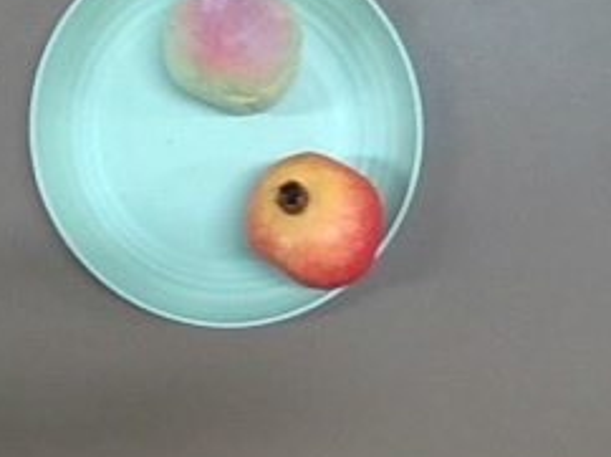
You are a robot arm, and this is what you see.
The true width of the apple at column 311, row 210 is 7 centimetres.
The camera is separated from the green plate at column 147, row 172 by 59 centimetres.
